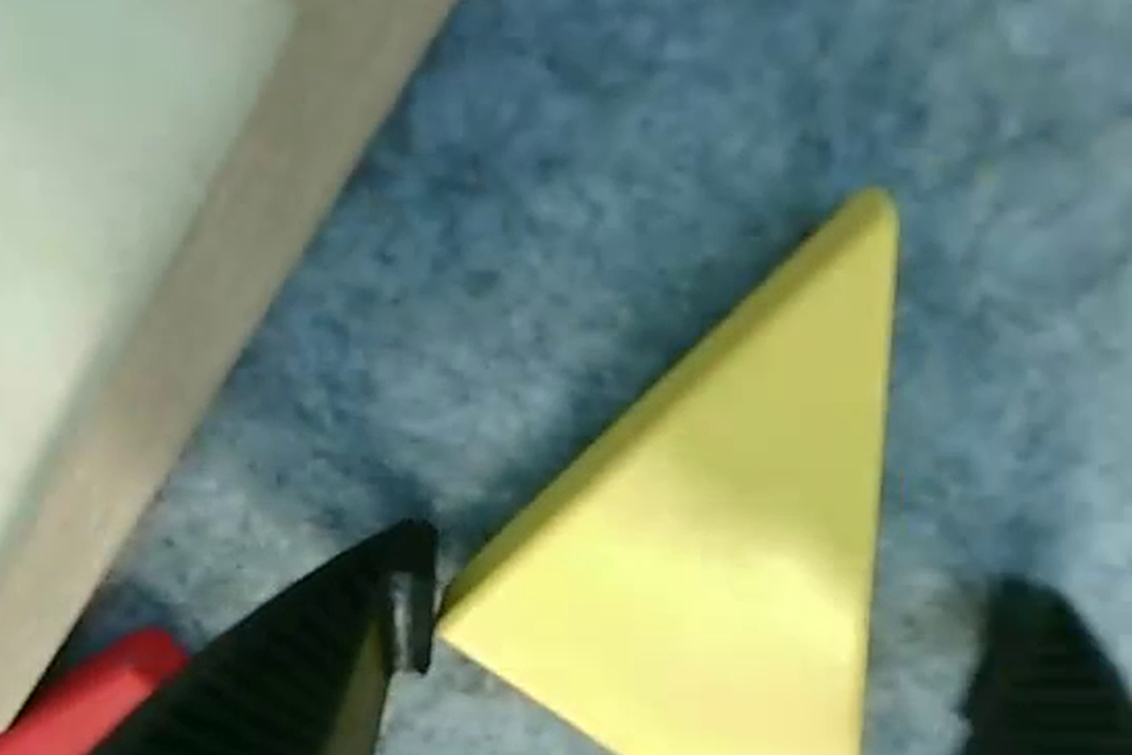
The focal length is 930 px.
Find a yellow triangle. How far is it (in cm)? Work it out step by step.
Position in the image: (672, 598)
Edge pixels: (530, 506), (875, 531)
Size in pixels = √((875 − 530)² + (531 − 506)²) = 346 px
Actual size ≈ 3.5 cm
Depth = focal length × actual size / size in pixels = 930 × 3.5 / 346 = 9.4 cm
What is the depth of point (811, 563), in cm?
9.5
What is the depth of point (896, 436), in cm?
9.9
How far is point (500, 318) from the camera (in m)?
0.098
